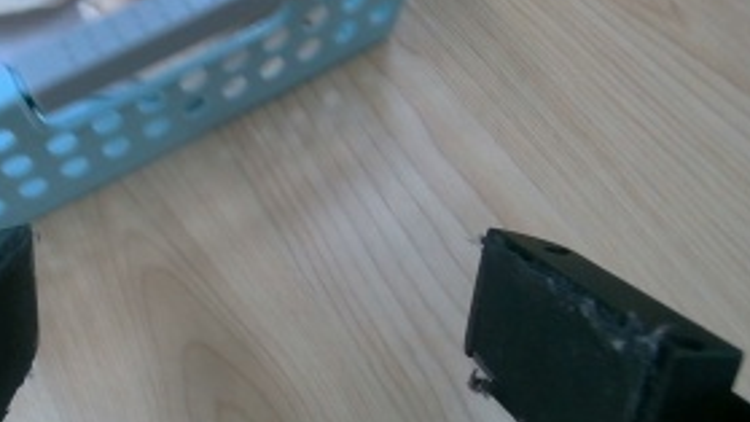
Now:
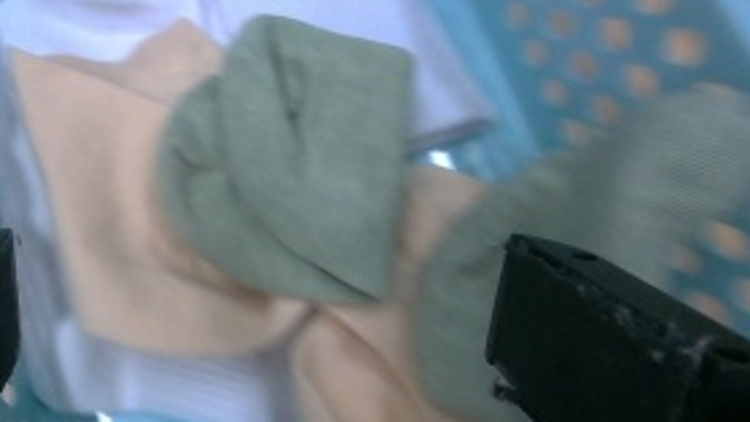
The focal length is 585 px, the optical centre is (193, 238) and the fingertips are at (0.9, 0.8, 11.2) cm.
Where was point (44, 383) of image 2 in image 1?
out of view
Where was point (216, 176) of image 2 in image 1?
out of view
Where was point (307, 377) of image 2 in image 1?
[97, 9]
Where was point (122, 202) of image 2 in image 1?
out of view
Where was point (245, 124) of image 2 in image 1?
out of view
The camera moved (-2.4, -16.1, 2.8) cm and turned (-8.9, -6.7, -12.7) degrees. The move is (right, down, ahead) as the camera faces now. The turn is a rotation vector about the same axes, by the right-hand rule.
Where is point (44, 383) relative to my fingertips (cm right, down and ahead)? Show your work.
Same point in image 1: out of view, so can't triangulate
Depth ~ 19.2 cm
Right of the camera = (x - centre x) * depth / focal length = (44 - 193) * 19.2 / 585 = -4.9 cm
Down from the camera = (y - centre y) * depth / focal length = (383 - 238) * 19.2 / 585 = 4.8 cm
From the fingertips = (right, down, depth) - fingertips = (-4.9, 4.8, 19.2) - (0.9, 0.8, 11.2) = (-5.8, 4.0, 8.0) cm
If I closed now, would that point be between the fingertips? no
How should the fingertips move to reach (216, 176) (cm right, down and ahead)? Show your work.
Same point in image 1: out of view, so can't triangulate
Depth ~ 18.3 cm
Right of the camera = (x - centre x) * depth / focal length = (216 - 193) * 18.3 / 585 = 0.7 cm
Down from the camera = (y - centre y) * depth / focal length = (176 - 238) * 18.3 / 585 = -1.9 cm
From the fingertips = (right, down, depth) - fingertips = (0.7, -1.9, 18.3) - (0.9, 0.8, 11.2) = (-0.2, -2.7, 7.1) cm
If I closed now, would that point be between the fingertips? no
